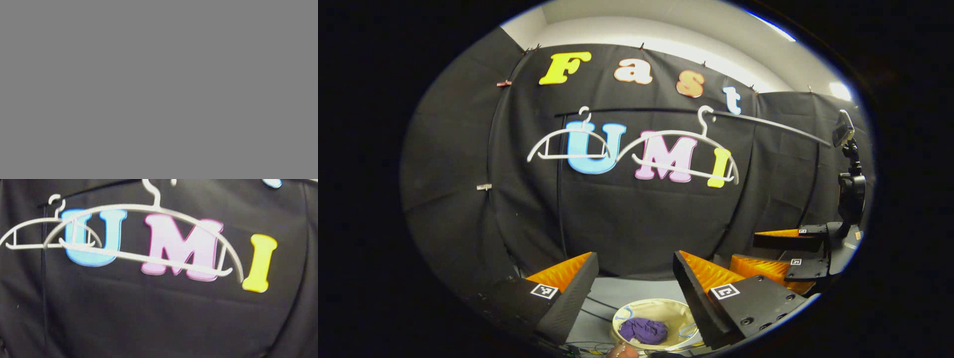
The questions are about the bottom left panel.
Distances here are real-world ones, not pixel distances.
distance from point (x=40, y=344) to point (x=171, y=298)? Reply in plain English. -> As the crow flies, point (x=40, y=344) to point (x=171, y=298) is 816 mm.
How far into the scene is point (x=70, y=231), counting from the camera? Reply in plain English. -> Relative to the camera, point (x=70, y=231) sits at a depth of 808 mm.
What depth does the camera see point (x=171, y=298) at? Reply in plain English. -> Point (x=171, y=298) sits 851 mm from the camera.
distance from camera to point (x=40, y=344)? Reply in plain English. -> The camera is separated from point (x=40, y=344) by 874 mm.
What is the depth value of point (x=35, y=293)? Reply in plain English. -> The estimated depth of point (x=35, y=293) from the camera is 837 mm.
